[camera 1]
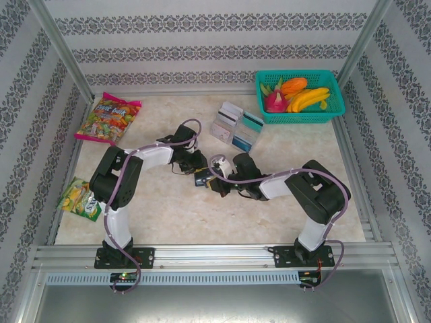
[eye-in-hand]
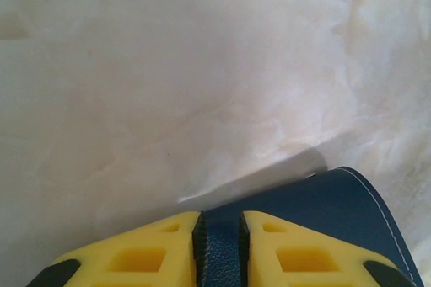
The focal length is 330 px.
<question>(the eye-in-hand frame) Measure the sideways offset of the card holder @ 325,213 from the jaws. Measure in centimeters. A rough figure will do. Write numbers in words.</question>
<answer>Right: three centimetres</answer>
